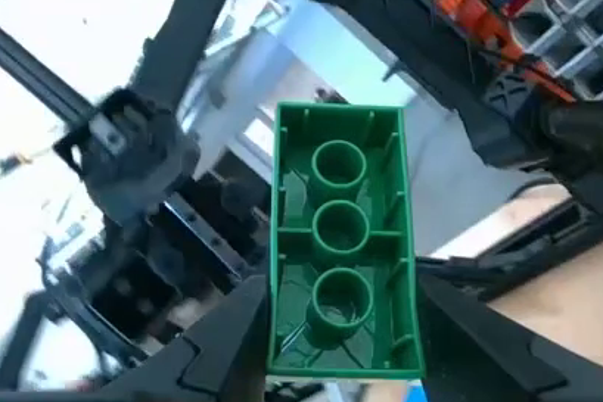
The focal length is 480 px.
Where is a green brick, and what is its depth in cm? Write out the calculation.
Pixel: (342, 280)
Edge pixels: (272, 240), (412, 240)
Apparent size = 412 - 272 = 140 px
Actual size ≈ 3.2 cm
Distance = focal length · actual size / apparent size = 480 · 3.2 / 140 = 11.0 cm
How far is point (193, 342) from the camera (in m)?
0.071
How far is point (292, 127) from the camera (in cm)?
12.3
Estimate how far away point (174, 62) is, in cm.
37.5
